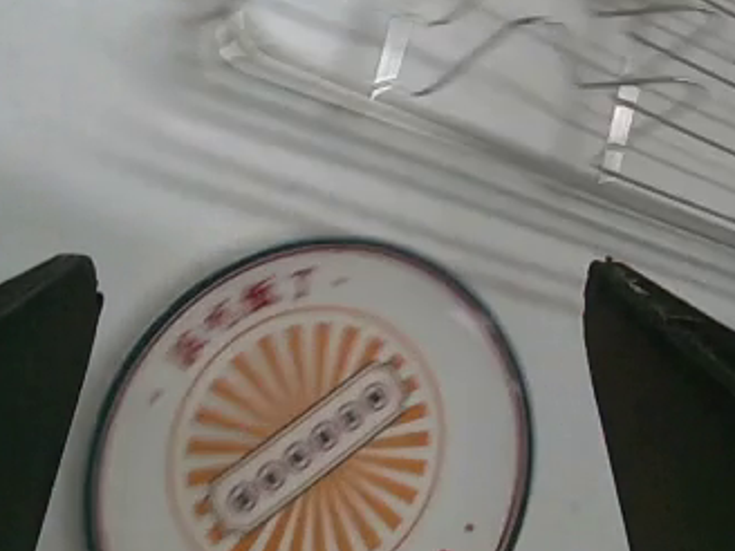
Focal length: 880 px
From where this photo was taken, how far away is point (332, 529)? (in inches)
Depth: 13.9 in.
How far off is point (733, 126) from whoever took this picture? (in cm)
Roughly 43.3 cm from the viewpoint.
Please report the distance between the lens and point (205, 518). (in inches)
The camera is 13.0 in from point (205, 518).
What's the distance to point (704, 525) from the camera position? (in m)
I'd say 0.098 m.
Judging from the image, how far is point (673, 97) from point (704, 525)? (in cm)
Roughly 35.6 cm in a straight line.
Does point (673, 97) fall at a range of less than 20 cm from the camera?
no
